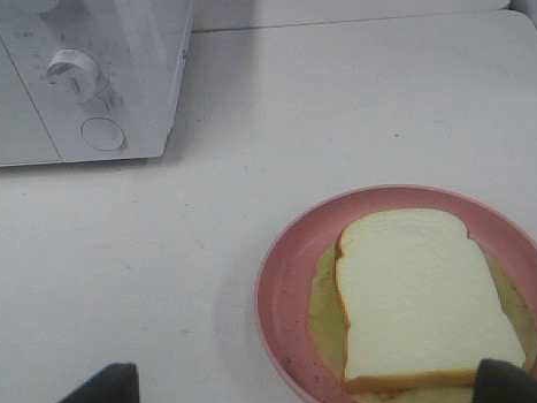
Q: Tell me the width of the round white knob at pixel (73, 66) in the real world. (Unit: centimeters)
A: 2.6
Q: What's the camera depth reading for the round white knob at pixel (73, 66)? (Unit: centimeters)
A: 43.4
Q: How far from the camera would you say the microwave is? (Unit: centimeters)
A: 46.1
Q: How far from the camera would you say the pink plate is? (Unit: centimeters)
A: 44.0
